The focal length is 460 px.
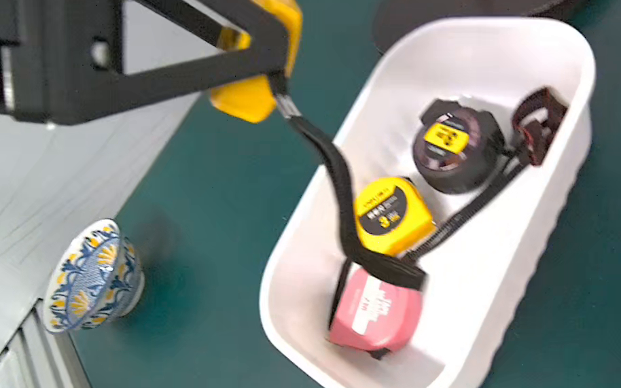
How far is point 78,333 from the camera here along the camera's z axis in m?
0.575

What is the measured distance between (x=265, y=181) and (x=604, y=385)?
1.180 feet

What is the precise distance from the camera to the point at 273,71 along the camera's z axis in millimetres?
186

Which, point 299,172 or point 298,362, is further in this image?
point 299,172

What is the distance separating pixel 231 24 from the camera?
0.173 metres

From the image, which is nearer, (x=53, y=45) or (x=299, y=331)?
(x=53, y=45)

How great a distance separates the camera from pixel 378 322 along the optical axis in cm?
30.3

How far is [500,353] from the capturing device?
0.857ft

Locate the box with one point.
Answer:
[468,320]

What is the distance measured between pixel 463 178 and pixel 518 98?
8.5 cm

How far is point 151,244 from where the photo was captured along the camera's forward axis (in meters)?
0.575

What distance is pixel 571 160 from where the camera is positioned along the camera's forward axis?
0.848ft

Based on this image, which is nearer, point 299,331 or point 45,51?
point 45,51

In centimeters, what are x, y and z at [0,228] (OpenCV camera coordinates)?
(-38.4, 4.6, 64.2)

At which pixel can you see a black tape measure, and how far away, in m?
[453, 144], 0.307 m

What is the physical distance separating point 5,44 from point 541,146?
0.283 m

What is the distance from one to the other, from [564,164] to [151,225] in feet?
1.600

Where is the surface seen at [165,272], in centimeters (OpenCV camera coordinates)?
(-15.5, 8.3, 52.9)

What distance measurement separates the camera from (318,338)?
1.063 ft
